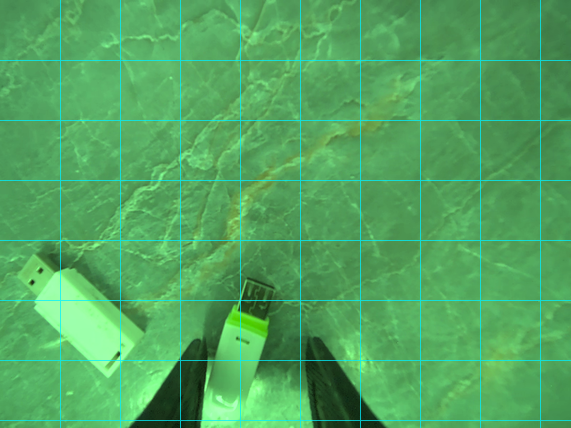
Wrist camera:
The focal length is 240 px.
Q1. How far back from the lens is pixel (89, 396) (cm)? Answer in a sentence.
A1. From the viewpoint of this photo, pixel (89, 396) is 9.5cm away.

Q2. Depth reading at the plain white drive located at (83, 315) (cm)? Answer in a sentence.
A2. The distance from the camera to the plain white drive located at (83, 315) is 8.4cm.

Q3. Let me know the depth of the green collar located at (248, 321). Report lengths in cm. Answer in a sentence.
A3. In camera coordinates, the green collar located at (248, 321) has a depth of 9.0cm.

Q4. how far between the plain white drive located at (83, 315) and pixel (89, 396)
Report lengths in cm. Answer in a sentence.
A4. The plain white drive located at (83, 315) and pixel (89, 396) sit about 3.9cm from each other.

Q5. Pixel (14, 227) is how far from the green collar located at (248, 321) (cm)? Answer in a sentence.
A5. In the real scene, the green collar located at (248, 321) and pixel (14, 227) are separated by 10.6cm, point to point.

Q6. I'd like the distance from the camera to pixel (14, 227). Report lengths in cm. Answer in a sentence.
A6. Seen from the camera, pixel (14, 227) lies at a depth of 8.8cm.

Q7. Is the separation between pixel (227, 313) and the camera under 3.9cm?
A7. no

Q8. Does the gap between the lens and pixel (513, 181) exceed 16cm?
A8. no

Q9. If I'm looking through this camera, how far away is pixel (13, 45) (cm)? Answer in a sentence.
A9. The image puts pixel (13, 45) at a depth of 8.3cm.

